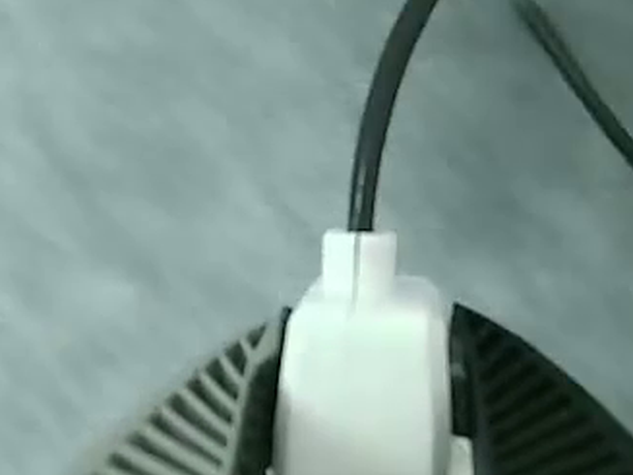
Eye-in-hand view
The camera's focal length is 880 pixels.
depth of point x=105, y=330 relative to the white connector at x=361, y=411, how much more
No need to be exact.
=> 9 centimetres.
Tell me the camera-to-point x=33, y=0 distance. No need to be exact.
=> 18 centimetres.
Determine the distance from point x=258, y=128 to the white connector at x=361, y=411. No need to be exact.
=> 8 centimetres.
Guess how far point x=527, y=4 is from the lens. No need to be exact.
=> 16 centimetres.
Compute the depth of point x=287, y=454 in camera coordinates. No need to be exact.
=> 11 centimetres.
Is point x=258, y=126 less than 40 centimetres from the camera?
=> Yes.
